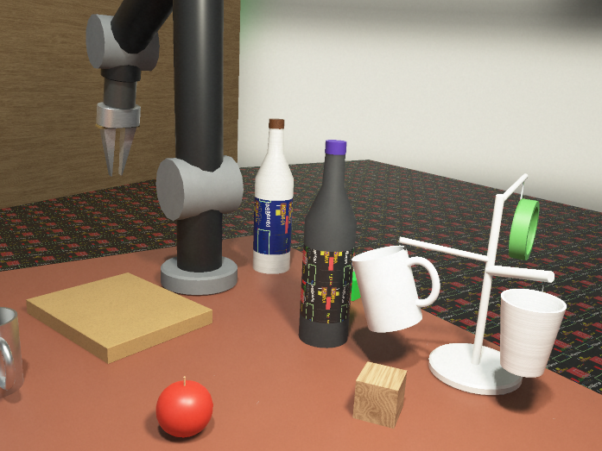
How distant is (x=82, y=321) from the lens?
2.734 ft

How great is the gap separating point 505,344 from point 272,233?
554 millimetres

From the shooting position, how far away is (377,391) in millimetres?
652

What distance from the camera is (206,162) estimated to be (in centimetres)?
97.5

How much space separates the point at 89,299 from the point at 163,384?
26.0cm

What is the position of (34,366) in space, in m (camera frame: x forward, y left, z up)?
(0.752, 0.351, -0.185)

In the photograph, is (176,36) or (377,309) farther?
(176,36)

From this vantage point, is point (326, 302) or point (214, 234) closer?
point (326, 302)

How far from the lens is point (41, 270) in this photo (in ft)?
3.579

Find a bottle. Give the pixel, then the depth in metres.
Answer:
[328, 257], 0.802 metres

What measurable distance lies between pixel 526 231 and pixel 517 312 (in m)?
0.245

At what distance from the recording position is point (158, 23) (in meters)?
1.089

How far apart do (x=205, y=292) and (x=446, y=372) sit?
1.460ft

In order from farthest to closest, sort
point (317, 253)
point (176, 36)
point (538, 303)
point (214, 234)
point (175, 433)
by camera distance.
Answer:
point (214, 234) > point (176, 36) > point (317, 253) > point (538, 303) > point (175, 433)

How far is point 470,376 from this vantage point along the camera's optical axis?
752 mm

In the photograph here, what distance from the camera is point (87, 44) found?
1.207 m

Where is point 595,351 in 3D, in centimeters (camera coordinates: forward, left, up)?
(236.6, -123.7, -53.0)

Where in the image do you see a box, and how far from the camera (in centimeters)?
(118, 316), 85.6 centimeters

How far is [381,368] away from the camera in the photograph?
2.259 feet
